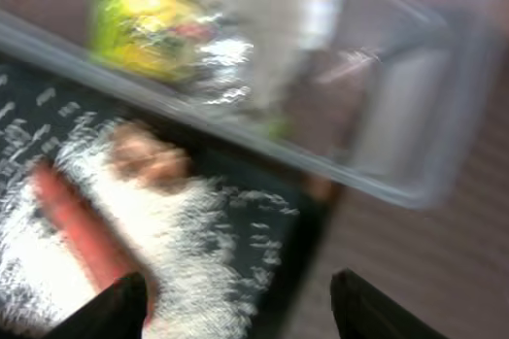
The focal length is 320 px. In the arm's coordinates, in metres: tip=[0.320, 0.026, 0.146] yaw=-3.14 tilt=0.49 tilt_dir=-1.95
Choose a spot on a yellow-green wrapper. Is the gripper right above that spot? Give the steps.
Yellow-green wrapper: at (150, 35)
Where the gripper would land: (200, 217)
Gap right in the image ≈ -0.038 m
Gap up in the image ≈ 0.128 m
Image right, in the arm's axes = (cos(yaw), sin(yaw)) = (cos(-3.14), sin(-3.14)) = (-1.000, -0.002)
Image up, in the arm's axes = (-sin(yaw), cos(yaw)) = (0.002, -1.000)
Move = gap right · image right + gap up · image up = -0.038 · (-1.000, -0.002) + 0.128 · (0.002, -1.000) = (0.038, -0.128) m
Target = tip + move = (0.320, 0.026) + (0.038, -0.128) = (0.358, -0.102) m
Length of the move = √(0.038² + (-0.128)²) = 0.134 m
Lined up (within 0.02 m)? 0.134 ≥ 0.02, so no
